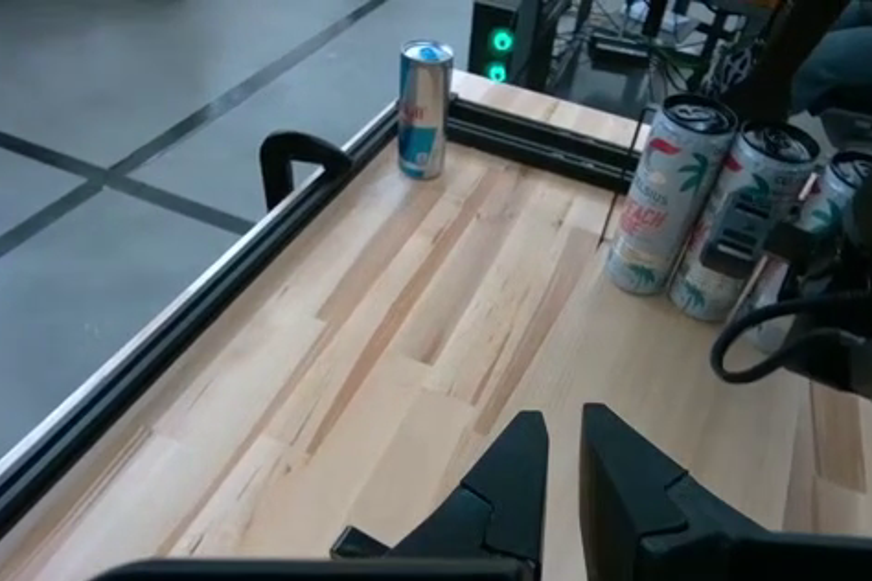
Q1. What's the biggest dimension of the blue-and-silver can?
A1. 0.142m.

Q2. Wider than 0.09m? I mean the blue-and-silver can. (yes/no)
A2. No.

Q3. What's the distance from my viewpoint to the blue-and-silver can?
A3. 0.618m.

